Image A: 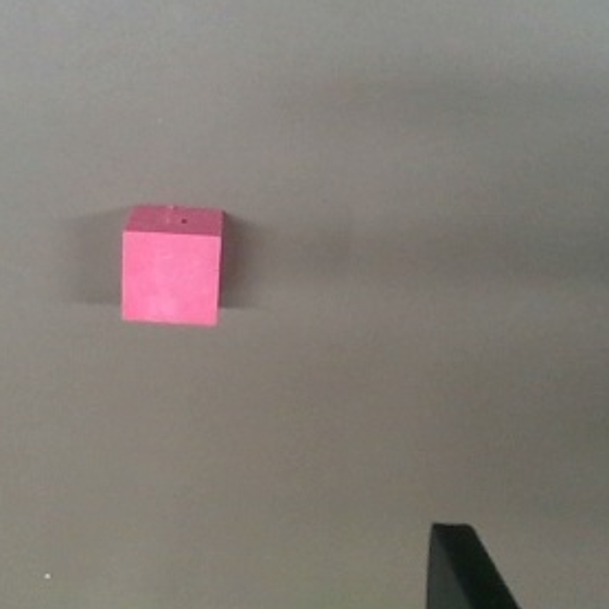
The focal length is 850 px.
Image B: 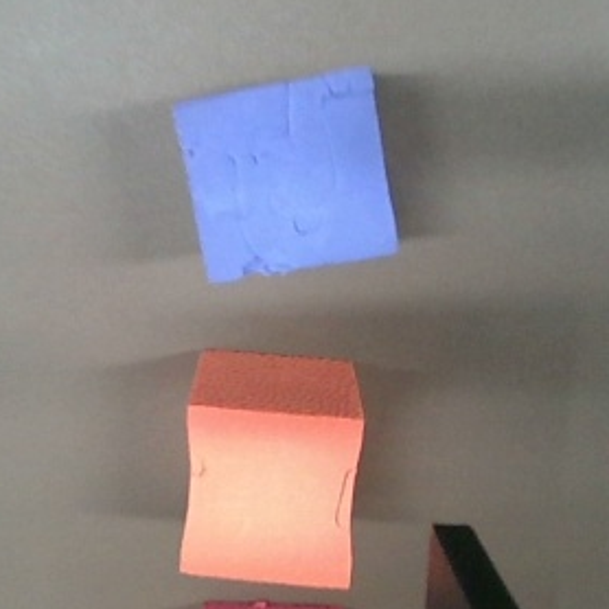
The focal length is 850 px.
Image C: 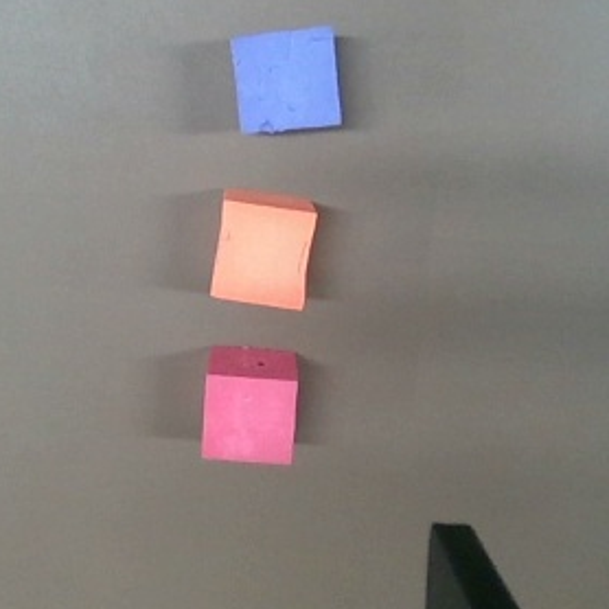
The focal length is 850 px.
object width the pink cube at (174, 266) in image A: 6.2cm
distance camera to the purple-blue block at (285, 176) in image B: 26.3cm
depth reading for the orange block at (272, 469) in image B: 28.6cm
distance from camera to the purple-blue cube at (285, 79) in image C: 51.2cm
